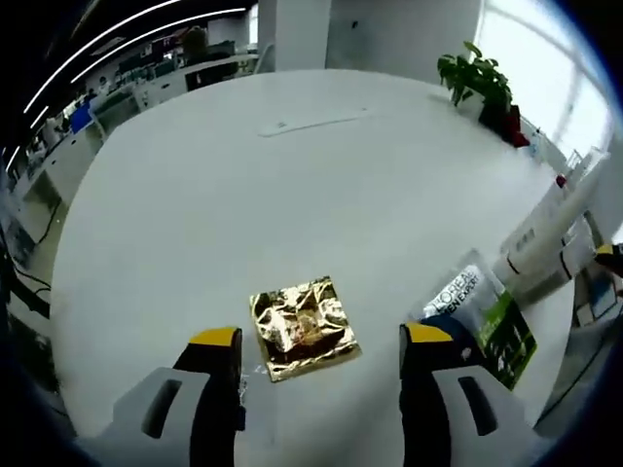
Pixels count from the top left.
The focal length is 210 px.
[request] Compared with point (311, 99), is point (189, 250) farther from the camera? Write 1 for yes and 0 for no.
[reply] 0
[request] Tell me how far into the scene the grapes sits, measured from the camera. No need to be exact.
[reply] I don't see the grapes anywhere in the frame.
